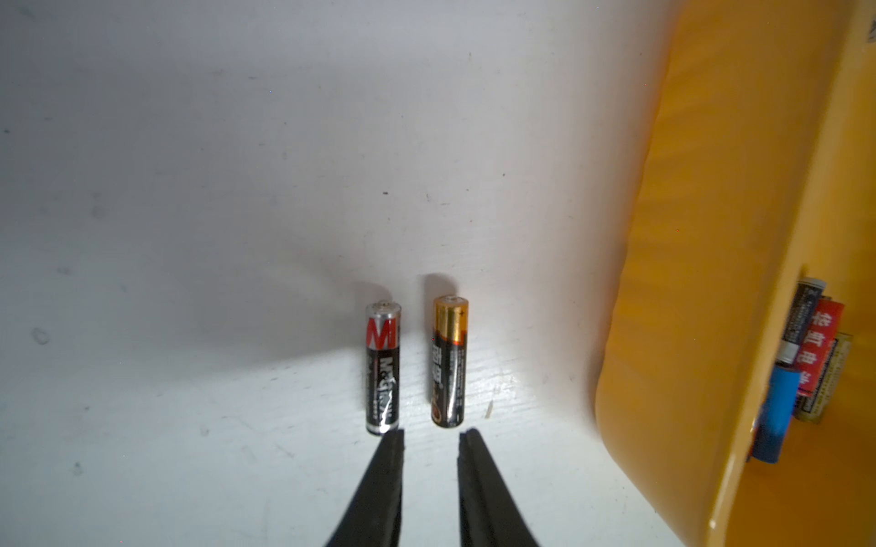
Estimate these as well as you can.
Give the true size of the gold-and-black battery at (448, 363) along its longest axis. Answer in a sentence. The real-world length of the gold-and-black battery at (448, 363) comes to approximately 51 mm.
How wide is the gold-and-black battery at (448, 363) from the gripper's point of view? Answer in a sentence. The width across the gold-and-black battery at (448, 363) works out to 14 mm.
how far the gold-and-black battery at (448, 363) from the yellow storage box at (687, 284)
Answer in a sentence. The actual distance between the gold-and-black battery at (448, 363) and the yellow storage box is close to 86 mm.
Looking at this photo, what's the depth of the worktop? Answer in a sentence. The worktop has a depth from the camera of 105 mm.
